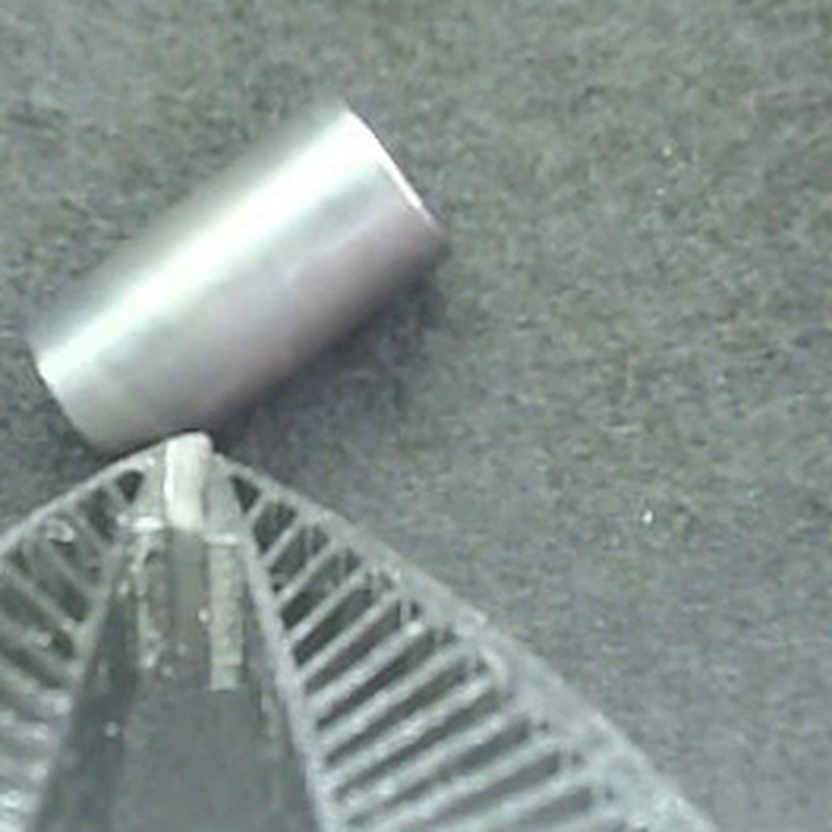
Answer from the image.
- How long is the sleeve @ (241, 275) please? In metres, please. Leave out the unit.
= 0.041
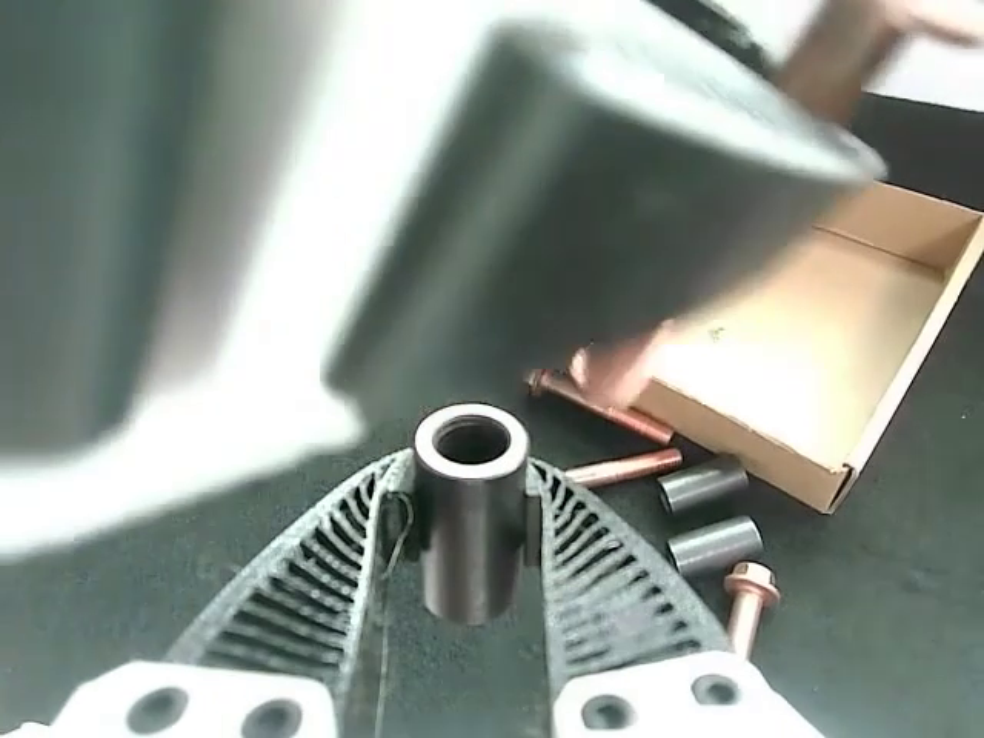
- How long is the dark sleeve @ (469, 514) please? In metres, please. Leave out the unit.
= 0.043
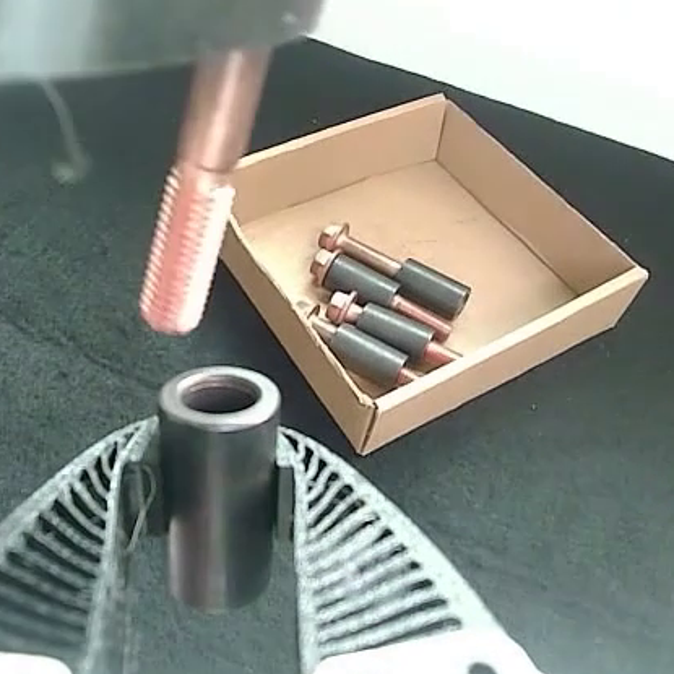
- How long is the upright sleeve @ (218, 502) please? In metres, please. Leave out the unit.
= 0.044
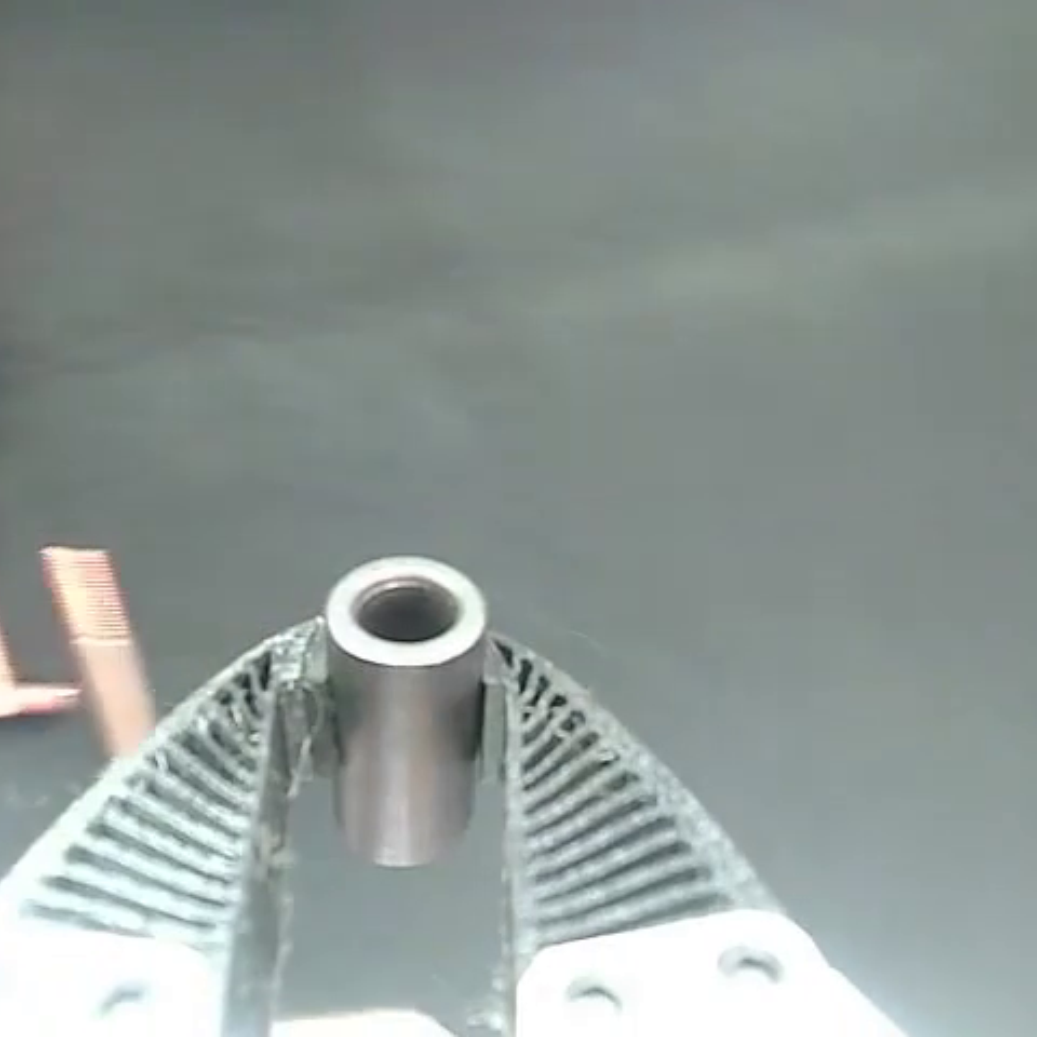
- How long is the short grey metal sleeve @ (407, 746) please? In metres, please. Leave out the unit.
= 0.043
